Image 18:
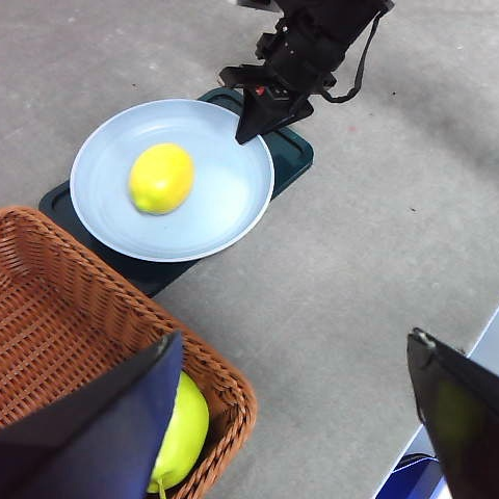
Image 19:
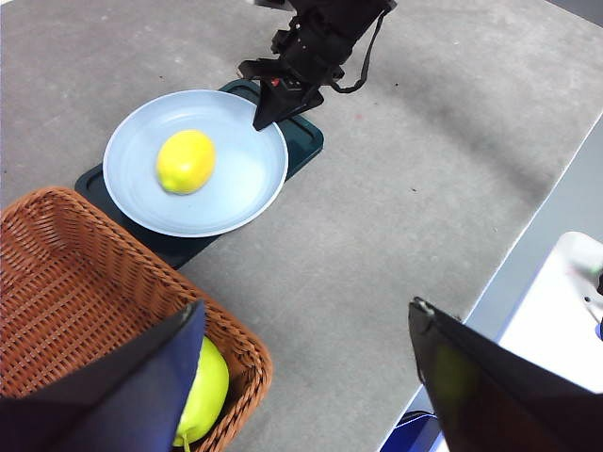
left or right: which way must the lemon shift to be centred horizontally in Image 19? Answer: right
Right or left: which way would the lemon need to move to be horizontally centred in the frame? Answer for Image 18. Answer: right
